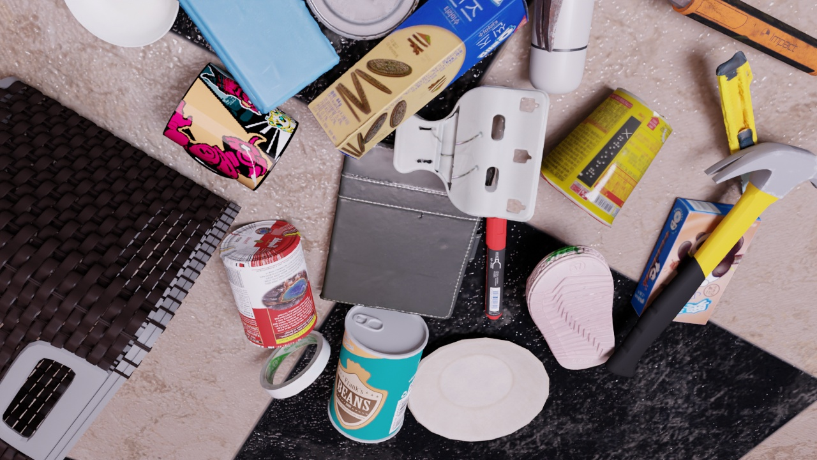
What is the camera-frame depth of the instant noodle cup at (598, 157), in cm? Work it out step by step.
Edges: (646, 105), (570, 200)
Actual size across the view ≈ 12.1 cm
Size in the image = sqrt((646 - 570)^2 + (200 - 105)^2) = 122 px
Focal length ≈ 590 px
Depth = focal length * actual size / size in the image = 590 * 12.1 / 122 = 58.5 cm
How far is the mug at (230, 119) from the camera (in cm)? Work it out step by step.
Edges: (183, 96), (277, 161)
Actual size across the view ≈ 11.3 cm
Size in the image = sqrt((277 - 183)^2 + (161 - 96)^2) = 114 px
Depth = focal length * actual size / size in the image = 590 * 11.3 / 114 = 58.5 cm
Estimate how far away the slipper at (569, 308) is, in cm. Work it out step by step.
Edges: (570, 246), (570, 369)
Actual size across the view ≈ 14.7 cm
Size in the image = 369 - 246 = 123 px
Depth = focal length * actual size / size in the image = 590 * 14.7 / 123 = 70.5 cm
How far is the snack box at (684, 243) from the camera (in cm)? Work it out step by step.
Edges: (728, 204), (674, 321)
Actual size across the view ≈ 15.0 cm
Size in the image = sqrt((728 - 674)^2 + (321 - 204)^2) = 129 px
Depth = focal length * actual size / size in the image = 590 * 15.0 / 129 = 68.6 cm
